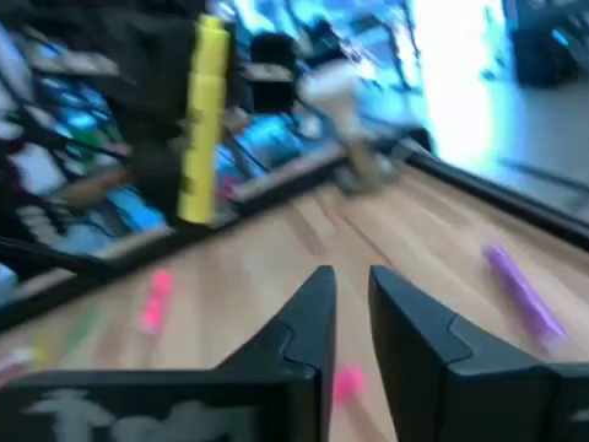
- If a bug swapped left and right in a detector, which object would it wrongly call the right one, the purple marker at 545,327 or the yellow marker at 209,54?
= the yellow marker
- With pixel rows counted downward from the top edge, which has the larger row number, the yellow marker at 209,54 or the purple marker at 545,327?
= the purple marker
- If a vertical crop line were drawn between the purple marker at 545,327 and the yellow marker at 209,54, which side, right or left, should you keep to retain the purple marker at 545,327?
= right
